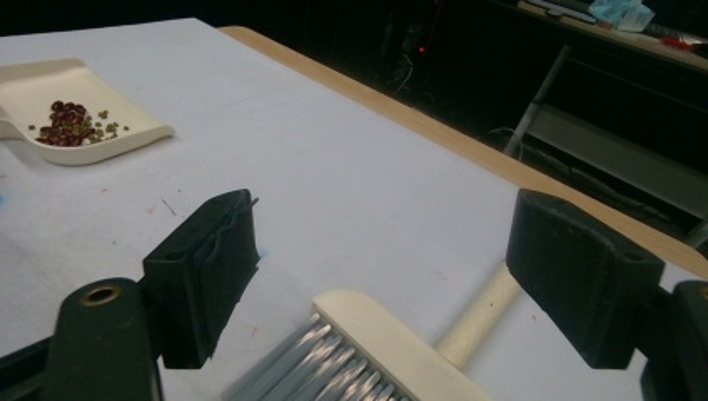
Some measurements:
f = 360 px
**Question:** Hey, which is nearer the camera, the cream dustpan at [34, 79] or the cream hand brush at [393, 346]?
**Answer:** The cream hand brush

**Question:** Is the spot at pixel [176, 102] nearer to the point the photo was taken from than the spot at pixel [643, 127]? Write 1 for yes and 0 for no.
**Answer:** 1

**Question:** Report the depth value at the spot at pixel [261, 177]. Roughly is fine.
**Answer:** ~13 inches

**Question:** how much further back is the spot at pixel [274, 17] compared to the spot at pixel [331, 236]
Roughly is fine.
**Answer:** ~49 inches

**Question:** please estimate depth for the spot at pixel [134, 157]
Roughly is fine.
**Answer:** ~13 inches

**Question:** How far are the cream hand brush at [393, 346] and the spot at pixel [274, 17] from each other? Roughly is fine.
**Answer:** ~64 inches

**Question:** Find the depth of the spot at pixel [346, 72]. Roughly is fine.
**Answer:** ~61 inches

